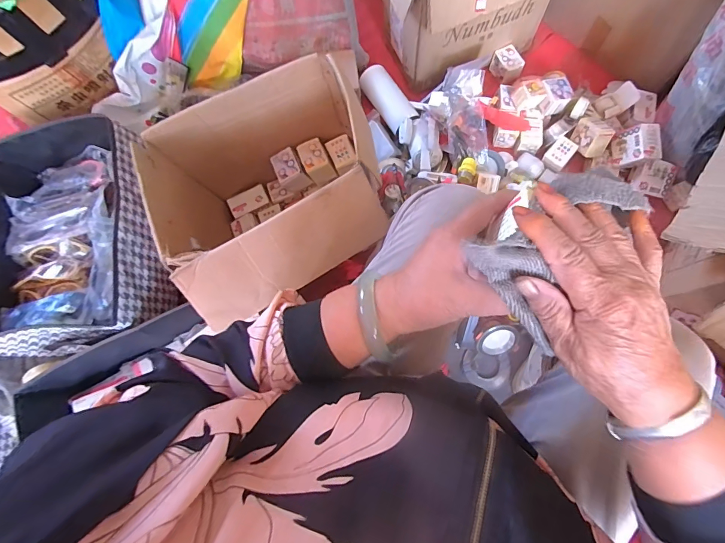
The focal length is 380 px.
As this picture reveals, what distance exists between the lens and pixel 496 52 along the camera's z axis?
0.933 m

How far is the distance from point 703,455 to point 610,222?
0.149 m

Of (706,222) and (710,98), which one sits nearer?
(706,222)

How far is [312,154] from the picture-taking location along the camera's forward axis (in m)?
0.782

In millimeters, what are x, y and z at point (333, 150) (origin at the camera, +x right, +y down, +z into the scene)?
(-56, -256, 796)

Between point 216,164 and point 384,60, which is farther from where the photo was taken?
point 384,60

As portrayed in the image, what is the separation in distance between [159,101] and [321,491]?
0.969 meters

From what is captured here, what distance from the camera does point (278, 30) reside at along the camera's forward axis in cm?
88.4

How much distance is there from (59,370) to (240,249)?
1.418 feet

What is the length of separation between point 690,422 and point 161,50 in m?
1.100

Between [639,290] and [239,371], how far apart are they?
28.3 cm

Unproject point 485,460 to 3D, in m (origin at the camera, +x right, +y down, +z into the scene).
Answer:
(0.081, 0.121, 0.249)

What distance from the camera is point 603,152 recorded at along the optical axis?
0.862 m

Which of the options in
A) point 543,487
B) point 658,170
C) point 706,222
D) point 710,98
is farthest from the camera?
point 658,170

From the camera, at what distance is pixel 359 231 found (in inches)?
22.66

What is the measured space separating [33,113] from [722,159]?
1.383 meters

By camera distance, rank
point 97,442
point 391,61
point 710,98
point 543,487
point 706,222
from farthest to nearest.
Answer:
point 391,61
point 710,98
point 706,222
point 543,487
point 97,442

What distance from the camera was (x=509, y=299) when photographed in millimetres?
246

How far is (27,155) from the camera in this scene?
33.40 inches

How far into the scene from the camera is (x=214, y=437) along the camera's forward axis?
216 mm

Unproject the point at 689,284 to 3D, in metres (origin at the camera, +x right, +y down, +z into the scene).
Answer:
(0.617, 0.024, 0.668)

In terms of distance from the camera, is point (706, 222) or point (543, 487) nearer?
point (543, 487)

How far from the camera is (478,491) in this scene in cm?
23.6
